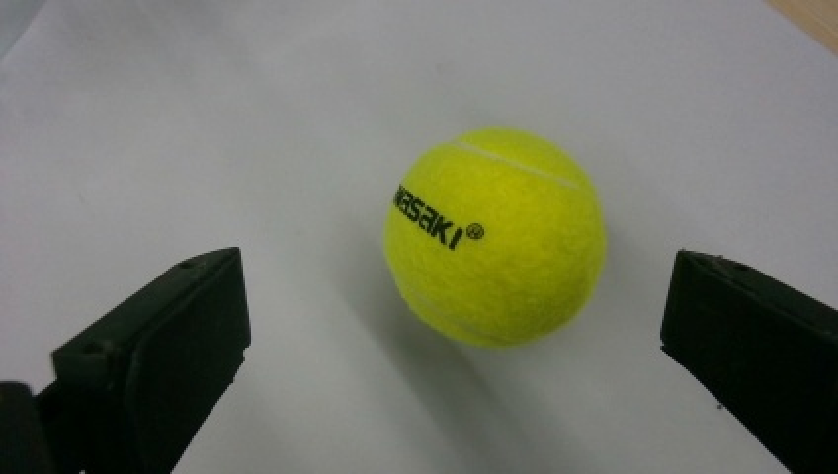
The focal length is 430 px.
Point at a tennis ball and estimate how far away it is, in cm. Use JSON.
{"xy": [497, 228], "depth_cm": 10.3}
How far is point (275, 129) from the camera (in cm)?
18.2
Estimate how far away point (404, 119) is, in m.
0.184
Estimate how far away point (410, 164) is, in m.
0.178
